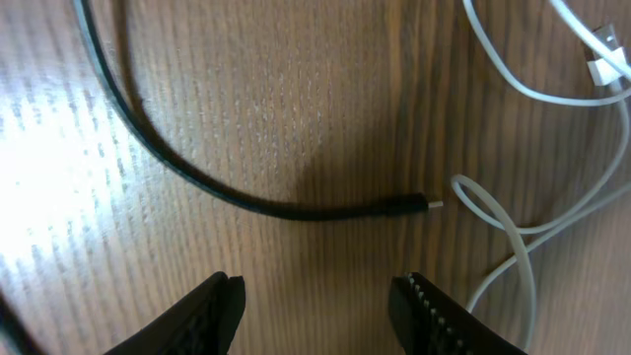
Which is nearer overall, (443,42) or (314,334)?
(443,42)

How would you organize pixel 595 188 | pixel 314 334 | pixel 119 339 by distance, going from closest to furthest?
pixel 119 339, pixel 314 334, pixel 595 188

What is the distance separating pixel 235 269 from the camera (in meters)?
0.141

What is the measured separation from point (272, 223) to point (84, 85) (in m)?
0.086

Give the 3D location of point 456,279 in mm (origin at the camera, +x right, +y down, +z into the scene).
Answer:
(75, 55, 171)

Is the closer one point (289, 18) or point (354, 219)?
point (289, 18)

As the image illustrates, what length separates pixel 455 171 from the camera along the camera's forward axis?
154 mm

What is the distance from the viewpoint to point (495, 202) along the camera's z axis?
0.540 ft

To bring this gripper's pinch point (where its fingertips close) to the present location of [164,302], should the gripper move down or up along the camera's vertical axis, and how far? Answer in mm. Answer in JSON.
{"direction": "down", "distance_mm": 20}

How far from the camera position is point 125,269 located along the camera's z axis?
0.130 meters

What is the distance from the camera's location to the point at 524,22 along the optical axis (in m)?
0.144

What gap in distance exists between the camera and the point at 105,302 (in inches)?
5.17

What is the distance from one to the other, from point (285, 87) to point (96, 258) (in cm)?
10.2

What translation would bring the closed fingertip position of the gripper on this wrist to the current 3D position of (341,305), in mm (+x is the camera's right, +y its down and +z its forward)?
(13, 29, 63)

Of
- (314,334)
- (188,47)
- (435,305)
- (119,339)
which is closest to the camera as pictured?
(435,305)

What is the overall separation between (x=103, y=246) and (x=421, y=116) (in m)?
0.143

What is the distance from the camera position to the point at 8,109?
10.8 cm

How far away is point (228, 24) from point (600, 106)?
18.9cm

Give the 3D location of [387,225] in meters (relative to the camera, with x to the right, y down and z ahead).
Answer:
(0.033, 0.023, 0.153)

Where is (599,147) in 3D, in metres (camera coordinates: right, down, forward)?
(0.154, -0.017, 0.173)

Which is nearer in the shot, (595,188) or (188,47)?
(188,47)

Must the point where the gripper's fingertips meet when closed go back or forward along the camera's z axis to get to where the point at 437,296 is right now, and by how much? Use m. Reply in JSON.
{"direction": "back", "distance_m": 0.018}

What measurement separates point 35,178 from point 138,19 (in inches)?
2.70

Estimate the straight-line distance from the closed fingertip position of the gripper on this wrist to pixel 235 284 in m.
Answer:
0.025

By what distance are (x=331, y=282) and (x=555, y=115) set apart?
5.52 inches

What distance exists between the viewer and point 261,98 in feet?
0.414

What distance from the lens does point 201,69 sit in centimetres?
11.8
